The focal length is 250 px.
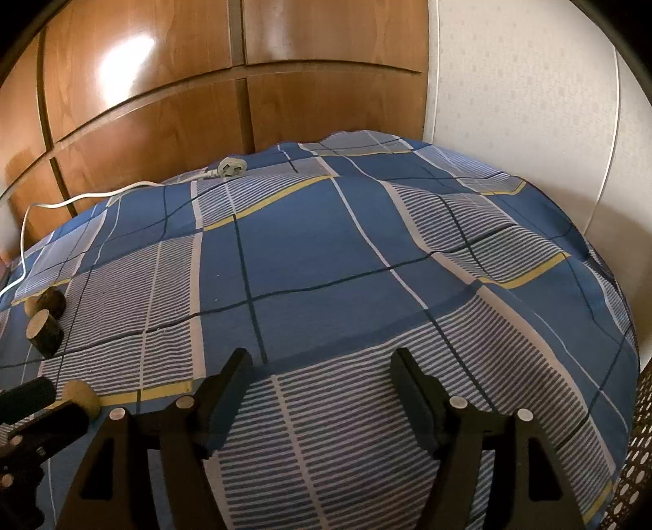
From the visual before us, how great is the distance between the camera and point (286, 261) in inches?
7.03

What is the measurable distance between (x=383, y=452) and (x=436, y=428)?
1.49 inches

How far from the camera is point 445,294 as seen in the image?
5.82 inches

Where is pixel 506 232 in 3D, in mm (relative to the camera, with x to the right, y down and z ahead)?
(159, -45, 167)

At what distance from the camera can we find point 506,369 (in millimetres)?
101

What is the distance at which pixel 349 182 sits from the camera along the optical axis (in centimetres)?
21.0

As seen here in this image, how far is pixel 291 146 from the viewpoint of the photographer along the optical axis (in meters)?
0.393

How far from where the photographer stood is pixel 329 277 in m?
0.165

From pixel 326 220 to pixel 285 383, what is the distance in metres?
0.138

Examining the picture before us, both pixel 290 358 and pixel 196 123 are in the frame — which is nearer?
pixel 290 358

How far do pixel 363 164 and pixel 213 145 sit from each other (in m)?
0.261

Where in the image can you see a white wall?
(529, 122)

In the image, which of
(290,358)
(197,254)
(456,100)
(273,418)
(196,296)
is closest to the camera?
(273,418)

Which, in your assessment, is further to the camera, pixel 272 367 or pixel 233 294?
pixel 233 294

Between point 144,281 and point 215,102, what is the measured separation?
0.332 meters

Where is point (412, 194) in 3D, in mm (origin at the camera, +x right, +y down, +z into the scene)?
(79, -78, 196)

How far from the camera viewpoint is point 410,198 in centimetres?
19.5

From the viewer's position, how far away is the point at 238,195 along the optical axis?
226 mm
